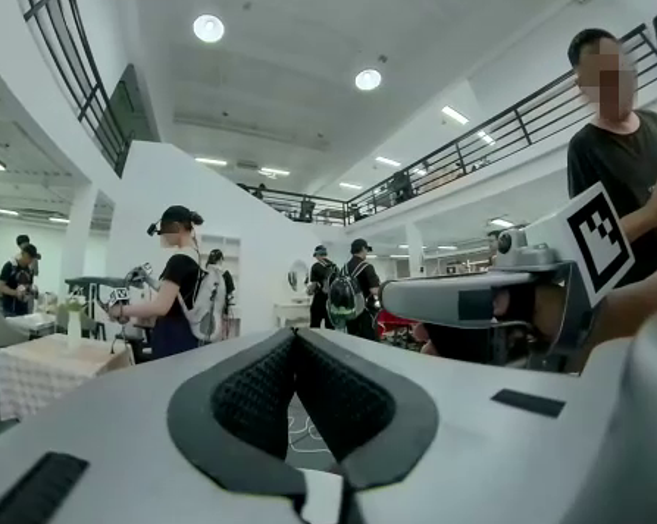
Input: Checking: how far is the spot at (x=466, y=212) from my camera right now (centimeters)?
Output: The spot at (x=466, y=212) sits about 463.4 centimeters away.
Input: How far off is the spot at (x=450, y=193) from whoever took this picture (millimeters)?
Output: I'd say 4256 millimeters.
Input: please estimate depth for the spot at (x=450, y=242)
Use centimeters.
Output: Roughly 689.9 centimeters.
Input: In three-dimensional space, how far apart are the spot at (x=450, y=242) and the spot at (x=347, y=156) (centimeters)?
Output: About 467.9 centimeters, straight-line.
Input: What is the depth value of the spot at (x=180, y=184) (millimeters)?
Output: It's about 3382 millimeters away.
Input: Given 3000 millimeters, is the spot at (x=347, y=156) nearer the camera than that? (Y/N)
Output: N
